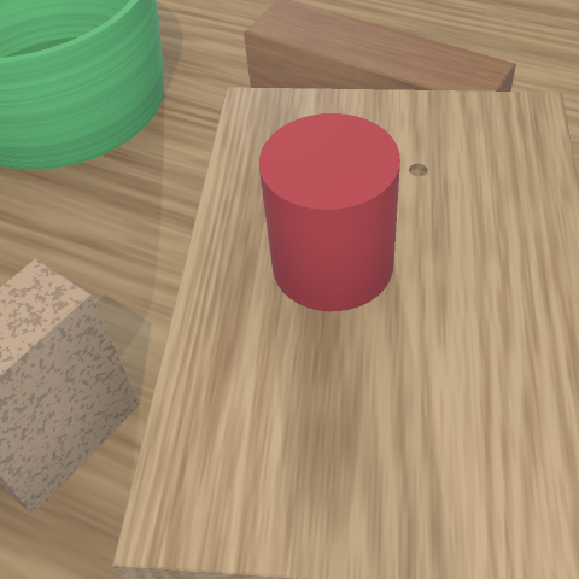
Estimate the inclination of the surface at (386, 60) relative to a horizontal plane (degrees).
approximately 0°

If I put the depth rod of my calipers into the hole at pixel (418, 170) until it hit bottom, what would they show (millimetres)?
approximately 3 mm

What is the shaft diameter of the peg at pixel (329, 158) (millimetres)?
approximately 44 mm

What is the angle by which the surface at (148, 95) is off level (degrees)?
approximately 82°

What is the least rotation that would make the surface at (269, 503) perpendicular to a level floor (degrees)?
approximately 90°

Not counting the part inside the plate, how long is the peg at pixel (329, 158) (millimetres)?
approximately 51 mm

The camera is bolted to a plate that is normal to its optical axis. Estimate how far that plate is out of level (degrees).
approximately 38°

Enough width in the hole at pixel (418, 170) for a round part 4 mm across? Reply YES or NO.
YES

